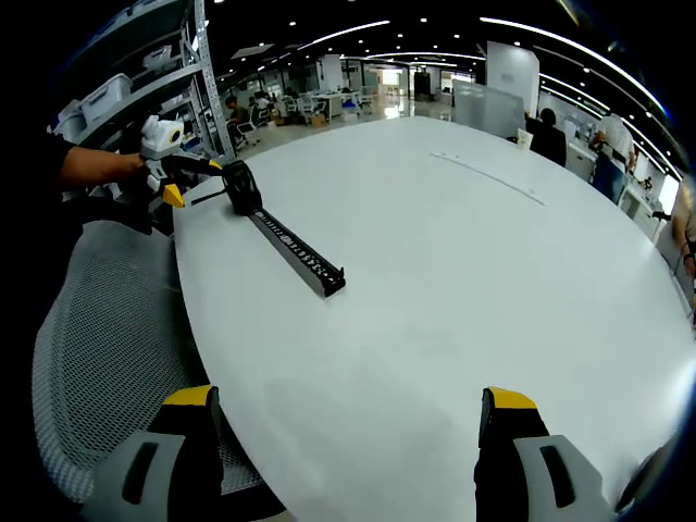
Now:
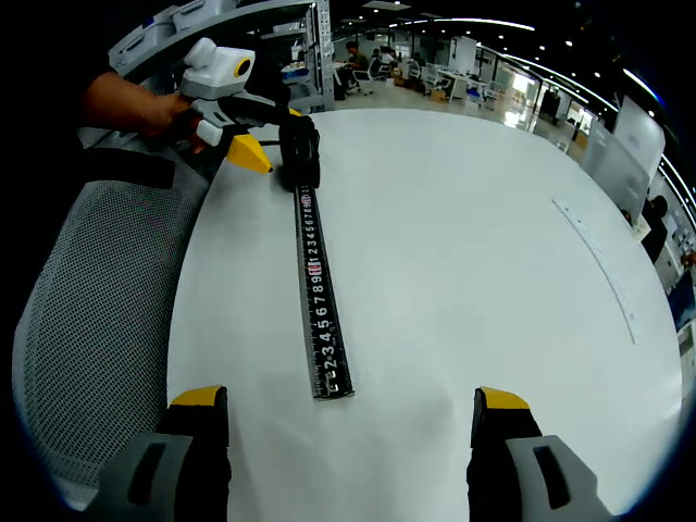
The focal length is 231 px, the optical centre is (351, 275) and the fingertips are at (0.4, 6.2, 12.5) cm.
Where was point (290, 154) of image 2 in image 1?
[234, 190]
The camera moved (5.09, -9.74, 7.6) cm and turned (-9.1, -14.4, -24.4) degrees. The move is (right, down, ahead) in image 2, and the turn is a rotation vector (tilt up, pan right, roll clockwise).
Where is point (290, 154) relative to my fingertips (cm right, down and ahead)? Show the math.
In image 1: (234, 190)
Lens distortion: too large to triangulate
Depth ≈ 25.0 cm
Right of the camera ≈ -7.5 cm
Down from the camera ≈ -14.9 cm
From the fingertips = (right, down, depth) - fingertips = (-7.5, -14.9, 25.0) - (0.4, 6.2, 12.5) = (-7.9, -21.1, 12.5) cm
Is that point where the fingertips would close? no
